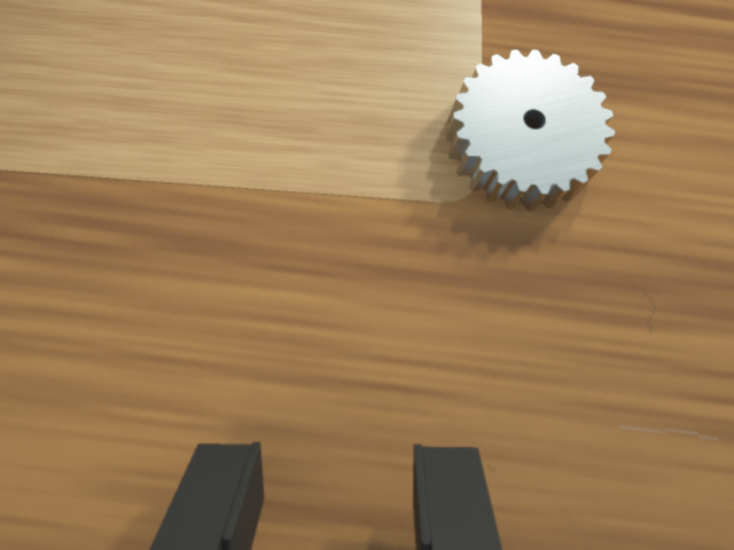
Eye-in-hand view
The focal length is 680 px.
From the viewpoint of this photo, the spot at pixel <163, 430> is 15.7cm away.
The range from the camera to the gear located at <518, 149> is 17.3cm.
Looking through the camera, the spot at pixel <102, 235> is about 17.0cm away.
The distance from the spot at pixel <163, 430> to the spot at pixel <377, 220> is 7.4cm.
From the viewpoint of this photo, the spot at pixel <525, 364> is 16.9cm away.
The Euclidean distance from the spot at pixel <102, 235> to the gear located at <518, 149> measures 10.7cm.
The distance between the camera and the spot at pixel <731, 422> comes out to 16.9cm.
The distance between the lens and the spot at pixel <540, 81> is 18.0cm.
